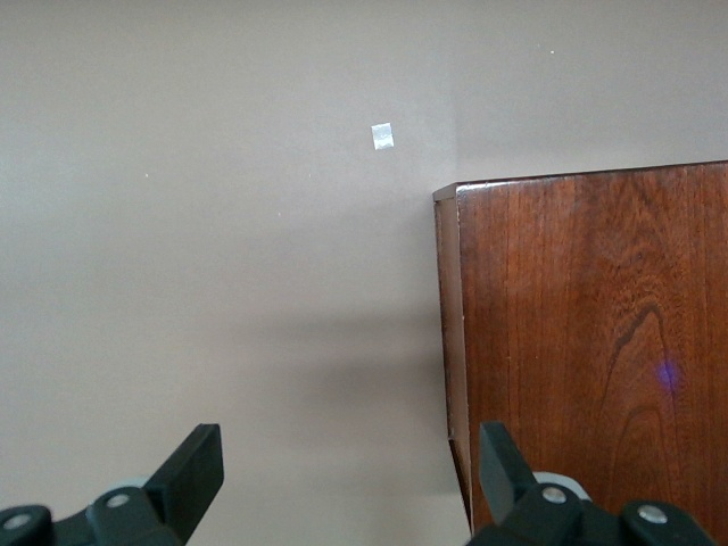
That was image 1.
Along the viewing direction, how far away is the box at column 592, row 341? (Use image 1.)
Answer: 37.0 cm
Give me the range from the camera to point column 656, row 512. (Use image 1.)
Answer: 9.6 cm
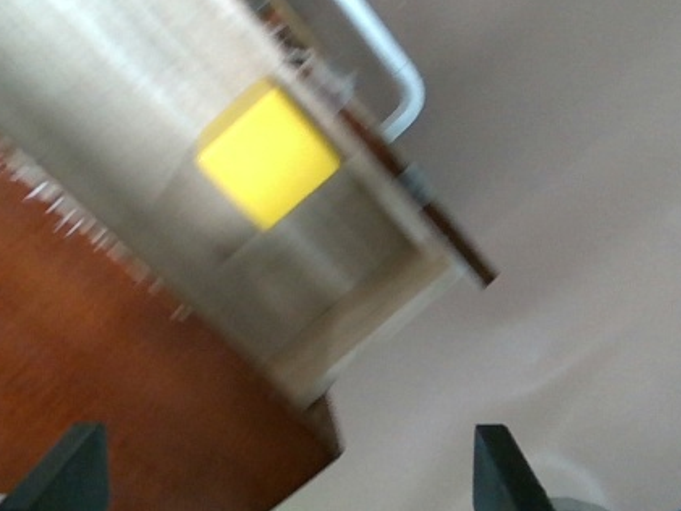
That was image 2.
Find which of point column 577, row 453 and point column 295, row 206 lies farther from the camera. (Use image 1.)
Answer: Point column 295, row 206
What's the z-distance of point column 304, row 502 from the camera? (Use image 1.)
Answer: 63.1 cm
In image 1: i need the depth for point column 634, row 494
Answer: 39.0 cm
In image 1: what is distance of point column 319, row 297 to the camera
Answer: 58.8 cm
